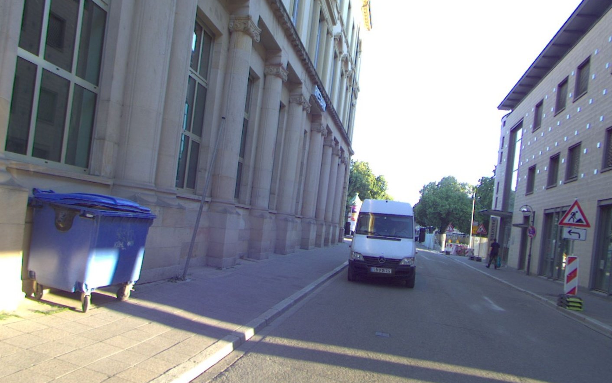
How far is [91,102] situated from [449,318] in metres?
7.19

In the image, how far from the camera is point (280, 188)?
1639cm

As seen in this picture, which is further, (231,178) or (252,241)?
(252,241)

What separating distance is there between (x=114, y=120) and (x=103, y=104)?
0.89 feet

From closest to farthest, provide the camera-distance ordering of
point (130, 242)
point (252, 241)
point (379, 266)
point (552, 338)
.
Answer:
point (130, 242) → point (552, 338) → point (379, 266) → point (252, 241)

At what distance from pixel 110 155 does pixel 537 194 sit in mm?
23112

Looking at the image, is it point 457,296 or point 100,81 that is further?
point 457,296

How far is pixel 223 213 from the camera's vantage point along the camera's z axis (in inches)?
404

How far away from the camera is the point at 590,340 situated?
7960 millimetres

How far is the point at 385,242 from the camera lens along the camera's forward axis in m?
12.0

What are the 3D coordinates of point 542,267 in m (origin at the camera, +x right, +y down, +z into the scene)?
(11.98, 3.74, 21.94)

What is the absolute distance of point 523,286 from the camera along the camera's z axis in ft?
55.1

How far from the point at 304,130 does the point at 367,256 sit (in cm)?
709

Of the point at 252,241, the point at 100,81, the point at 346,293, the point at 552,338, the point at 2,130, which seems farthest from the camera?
the point at 252,241

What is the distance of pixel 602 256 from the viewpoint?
16018mm

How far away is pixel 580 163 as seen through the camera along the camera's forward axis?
18.6 metres

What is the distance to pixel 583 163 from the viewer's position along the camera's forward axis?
1828 cm

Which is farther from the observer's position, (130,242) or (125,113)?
(125,113)

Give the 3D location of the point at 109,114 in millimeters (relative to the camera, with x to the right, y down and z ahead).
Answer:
(-3112, -1160, 6739)

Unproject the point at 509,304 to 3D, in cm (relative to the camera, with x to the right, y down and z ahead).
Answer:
(534, 286, 1126)

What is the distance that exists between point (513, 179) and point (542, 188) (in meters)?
8.29

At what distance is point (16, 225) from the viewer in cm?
451

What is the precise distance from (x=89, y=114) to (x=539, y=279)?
20.9m
